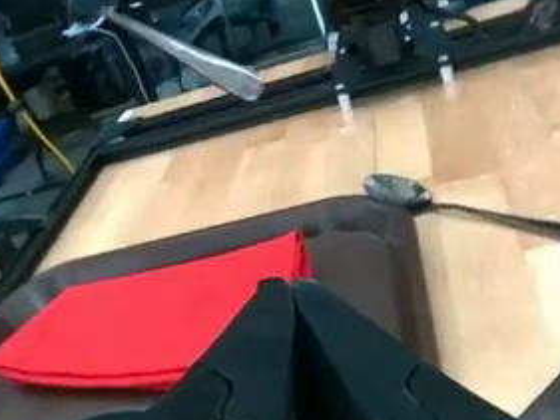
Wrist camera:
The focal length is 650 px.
**Tell me which of the spot at (180,329) and the spot at (367,154) sits nearer to the lens.**
The spot at (180,329).

**Let me know the depth of the spot at (30,30).**
Approximately 208 cm.

**Which object has the greater depth, the spot at (515,70) or the spot at (517,261)?**
The spot at (515,70).

**Estimate how far from the lens the spot at (323,219) is.**
Approximately 51 cm.

**Report the depth value at the spot at (130,325).**
Approximately 48 cm.

**If I drew a straight line from the spot at (180,329) to the spot at (367,154), how long would it be?**
Approximately 25 cm.

**Distance from the spot at (515,70) to the spot at (30,30)?**
Approximately 184 cm.

